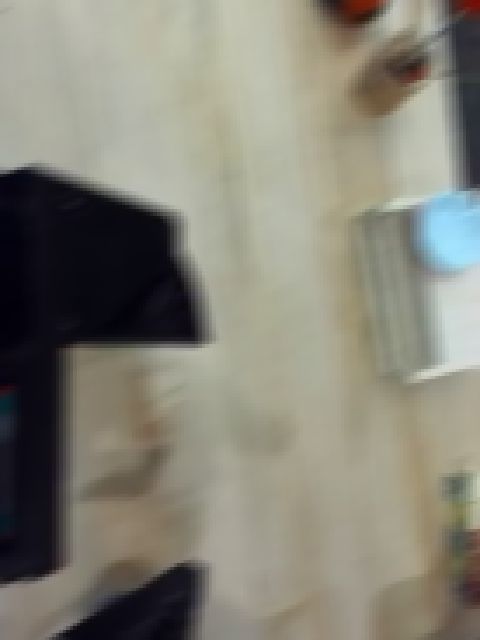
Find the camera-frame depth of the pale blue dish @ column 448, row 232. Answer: 49.6 cm.
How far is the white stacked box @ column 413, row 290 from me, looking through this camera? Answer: 51.1 cm.
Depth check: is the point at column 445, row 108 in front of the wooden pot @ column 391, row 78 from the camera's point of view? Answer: No.
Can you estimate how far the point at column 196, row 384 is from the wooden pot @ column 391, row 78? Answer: 36.2 cm.
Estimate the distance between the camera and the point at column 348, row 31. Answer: 54.9 cm.
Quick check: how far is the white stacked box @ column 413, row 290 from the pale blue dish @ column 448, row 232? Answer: 6.5 cm.
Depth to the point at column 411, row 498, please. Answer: 54.7 cm.
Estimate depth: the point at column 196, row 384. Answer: 48.5 cm.
